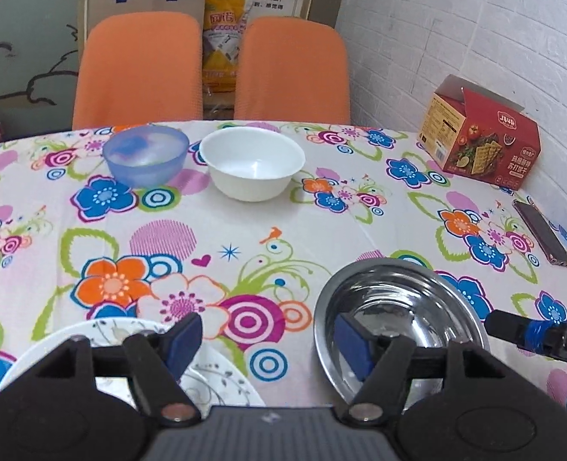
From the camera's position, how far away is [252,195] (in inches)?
13.01

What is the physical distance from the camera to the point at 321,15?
3.881 ft

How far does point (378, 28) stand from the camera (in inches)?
37.43

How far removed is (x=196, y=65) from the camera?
29.34 inches

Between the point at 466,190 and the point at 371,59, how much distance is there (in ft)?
2.560

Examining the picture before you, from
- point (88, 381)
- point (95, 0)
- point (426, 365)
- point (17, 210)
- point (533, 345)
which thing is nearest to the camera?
point (88, 381)

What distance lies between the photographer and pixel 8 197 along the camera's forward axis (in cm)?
28.1

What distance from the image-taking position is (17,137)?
3.634 ft

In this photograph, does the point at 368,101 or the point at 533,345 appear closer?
the point at 533,345

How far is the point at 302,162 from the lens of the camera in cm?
33.8

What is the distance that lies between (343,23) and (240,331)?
4.514 feet

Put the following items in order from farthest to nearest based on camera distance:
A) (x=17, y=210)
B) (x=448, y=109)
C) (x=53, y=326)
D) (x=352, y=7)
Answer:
1. (x=352, y=7)
2. (x=448, y=109)
3. (x=17, y=210)
4. (x=53, y=326)

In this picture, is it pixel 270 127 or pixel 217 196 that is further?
pixel 270 127

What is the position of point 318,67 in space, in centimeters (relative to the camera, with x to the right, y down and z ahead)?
(11.3, -50.8, 90.2)

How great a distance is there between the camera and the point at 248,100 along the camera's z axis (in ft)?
2.857

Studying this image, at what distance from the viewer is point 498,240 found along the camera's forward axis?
0.396 meters

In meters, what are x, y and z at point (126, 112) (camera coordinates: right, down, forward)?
(-0.428, -0.327, 0.760)

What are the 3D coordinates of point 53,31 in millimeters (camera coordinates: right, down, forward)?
(-958, -853, 883)

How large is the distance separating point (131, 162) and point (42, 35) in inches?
48.72

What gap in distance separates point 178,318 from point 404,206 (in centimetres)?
31.4

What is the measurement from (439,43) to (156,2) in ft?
2.984

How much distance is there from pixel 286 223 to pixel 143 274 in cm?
15.4

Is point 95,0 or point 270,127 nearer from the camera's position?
point 270,127
